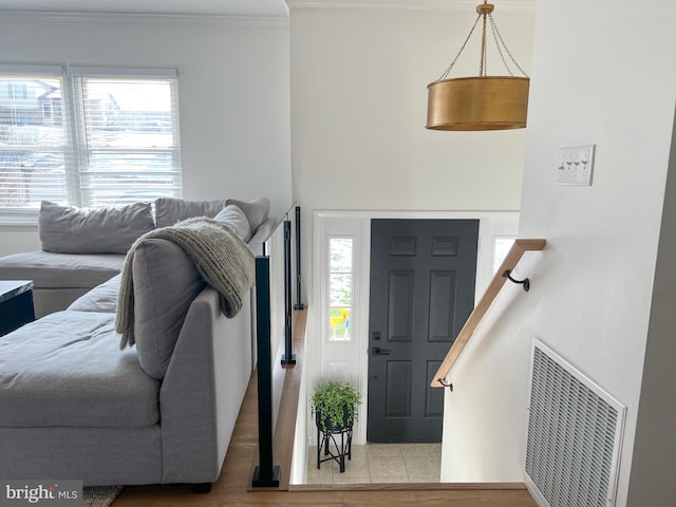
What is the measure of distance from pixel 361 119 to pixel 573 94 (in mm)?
2322

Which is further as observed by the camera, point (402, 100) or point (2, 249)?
point (2, 249)

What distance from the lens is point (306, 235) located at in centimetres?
378

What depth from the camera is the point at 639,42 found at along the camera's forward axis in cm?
115

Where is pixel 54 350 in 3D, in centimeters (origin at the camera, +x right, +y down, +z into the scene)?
(-104, 35, 170)

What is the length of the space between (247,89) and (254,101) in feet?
0.39

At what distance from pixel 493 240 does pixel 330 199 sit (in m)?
1.40

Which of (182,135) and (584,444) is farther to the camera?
(182,135)

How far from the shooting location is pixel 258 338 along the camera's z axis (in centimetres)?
161

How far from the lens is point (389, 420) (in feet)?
13.3

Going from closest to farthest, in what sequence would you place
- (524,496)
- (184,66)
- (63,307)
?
(524,496), (63,307), (184,66)

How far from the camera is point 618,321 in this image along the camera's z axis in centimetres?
123

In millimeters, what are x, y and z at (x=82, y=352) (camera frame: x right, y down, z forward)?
(-921, 356, 1673)

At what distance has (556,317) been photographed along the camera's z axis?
1581mm

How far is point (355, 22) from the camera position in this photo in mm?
3535

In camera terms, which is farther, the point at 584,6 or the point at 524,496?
the point at 524,496

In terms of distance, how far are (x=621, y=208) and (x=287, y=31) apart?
3568 mm

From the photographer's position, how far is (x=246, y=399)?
2215 millimetres

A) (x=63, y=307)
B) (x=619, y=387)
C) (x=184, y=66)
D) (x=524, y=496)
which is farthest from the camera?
(x=184, y=66)

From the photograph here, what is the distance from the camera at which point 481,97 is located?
1913 millimetres

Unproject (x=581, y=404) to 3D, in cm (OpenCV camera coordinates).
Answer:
(73, 45, 140)

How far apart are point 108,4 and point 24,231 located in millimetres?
2157

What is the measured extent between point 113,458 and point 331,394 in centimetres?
236
